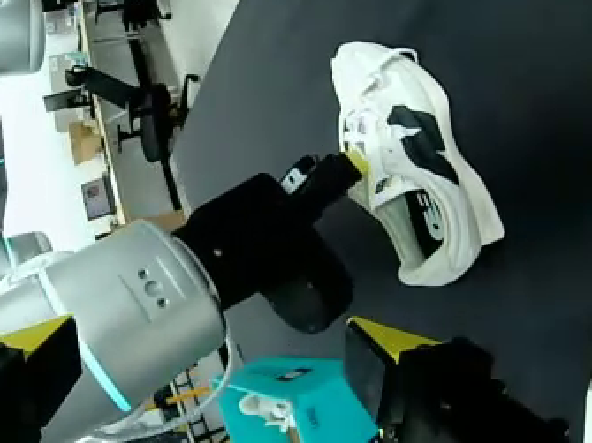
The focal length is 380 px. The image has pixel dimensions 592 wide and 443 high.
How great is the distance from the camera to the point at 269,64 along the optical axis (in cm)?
61.4

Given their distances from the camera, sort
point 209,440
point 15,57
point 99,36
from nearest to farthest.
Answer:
point 15,57 → point 209,440 → point 99,36

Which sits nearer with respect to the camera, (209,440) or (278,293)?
(278,293)

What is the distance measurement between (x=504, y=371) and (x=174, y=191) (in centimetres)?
342.5

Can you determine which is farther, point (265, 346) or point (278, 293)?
point (265, 346)

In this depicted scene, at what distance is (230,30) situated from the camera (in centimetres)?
68.5

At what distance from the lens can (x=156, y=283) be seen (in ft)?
0.585

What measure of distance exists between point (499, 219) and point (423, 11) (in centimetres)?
23.5

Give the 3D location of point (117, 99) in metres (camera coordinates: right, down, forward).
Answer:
(-1.242, -0.861, 2.316)

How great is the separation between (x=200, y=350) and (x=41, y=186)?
355.3 cm

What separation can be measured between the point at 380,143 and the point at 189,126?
0.757 m

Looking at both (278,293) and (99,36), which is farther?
(99,36)

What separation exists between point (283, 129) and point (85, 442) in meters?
3.294

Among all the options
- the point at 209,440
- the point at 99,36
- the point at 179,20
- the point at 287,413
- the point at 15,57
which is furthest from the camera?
the point at 99,36

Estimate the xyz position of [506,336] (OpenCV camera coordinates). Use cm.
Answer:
(24.6, 13.2, 36.4)

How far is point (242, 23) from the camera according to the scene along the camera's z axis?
64.0 cm

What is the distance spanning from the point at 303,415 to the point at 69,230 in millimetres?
3173

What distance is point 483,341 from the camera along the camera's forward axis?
392mm

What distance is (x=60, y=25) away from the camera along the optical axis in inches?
134.98

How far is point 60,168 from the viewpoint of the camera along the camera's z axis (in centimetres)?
301.6

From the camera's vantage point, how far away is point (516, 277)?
346 millimetres

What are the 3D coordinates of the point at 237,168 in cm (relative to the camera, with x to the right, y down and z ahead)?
(-12.7, -11.6, 80.6)

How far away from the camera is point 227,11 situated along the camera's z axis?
211.3 cm
